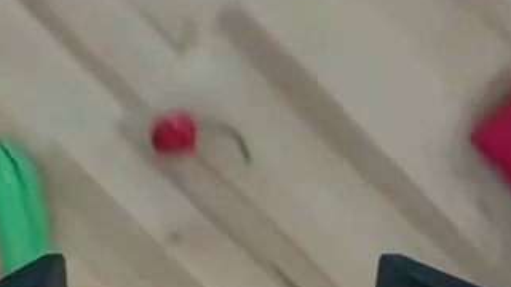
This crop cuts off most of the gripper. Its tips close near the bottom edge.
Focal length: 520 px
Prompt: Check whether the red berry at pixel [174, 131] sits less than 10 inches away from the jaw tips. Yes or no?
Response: Yes.

